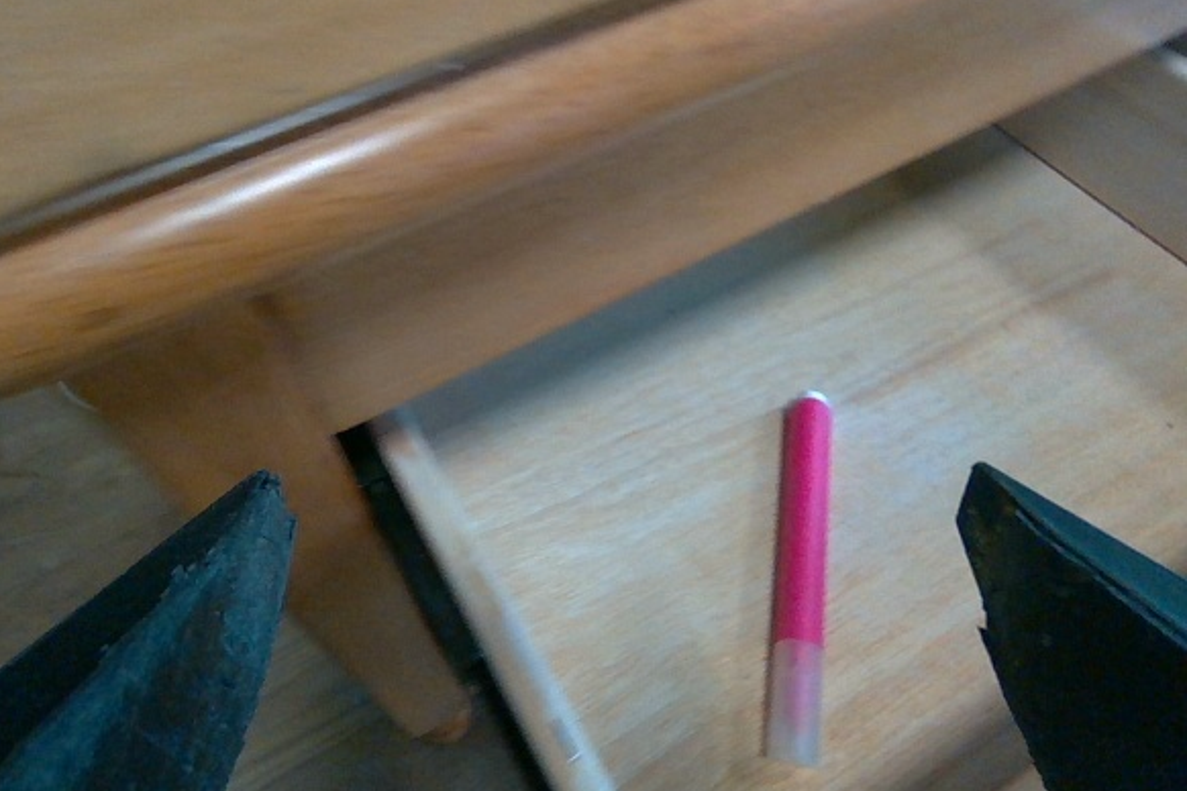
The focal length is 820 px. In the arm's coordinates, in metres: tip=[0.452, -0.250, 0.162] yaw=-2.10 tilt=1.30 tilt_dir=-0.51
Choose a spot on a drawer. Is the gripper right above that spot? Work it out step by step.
Drawer: at (975, 314)
Where the gripper would land: (605, 781)
Offset right in the image ≈ 0.173 m
Offset up in the image ≈ 0.200 m
Image right, in the arm's axes = (cos(yaw), sin(yaw)) = (cos(-2.10), sin(-2.10)) = (-0.505, -0.863)
Image up, in the arm's axes = (-sin(yaw), cos(yaw)) = (0.863, -0.505)
Move = offset right × image right + offset up × image up = 0.173 × (-0.505, -0.863) + 0.200 × (0.863, -0.505) = (0.085, -0.250) m
Goal = tip + move = (0.452, -0.250) + (0.085, -0.250) = (0.537, -0.500) m
Length of the move = √(0.085² + (-0.250)²) = 0.264 m
Lined up (within 0.02 m)? 0.264 ≥ 0.02, so no
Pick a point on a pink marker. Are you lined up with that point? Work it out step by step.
Pink marker: at (808, 420)
Where the gripper would land: (605, 781)
Offset right in the image ≈ 0.087 m
Offset up in the image ≈ 0.141 m
Image right, in the arm's axes = (cos(yaw), sin(yaw)) = (cos(-2.10), sin(-2.10)) = (-0.505, -0.863)
Image up, in the arm's axes = (-sin(yaw), cos(yaw)) = (0.863, -0.505)
Move = offset right × image right + offset up × image up = 0.087 × (-0.505, -0.863) + 0.141 × (0.863, -0.505) = (0.078, -0.146) m
Goal = tip + move = (0.452, -0.250) + (0.078, -0.146) = (0.530, -0.396) m
Length of the move = √(0.078² + (-0.146)²) = 0.166 m
Lined up (within 0.02 m)? 0.166 ≥ 0.02, so no
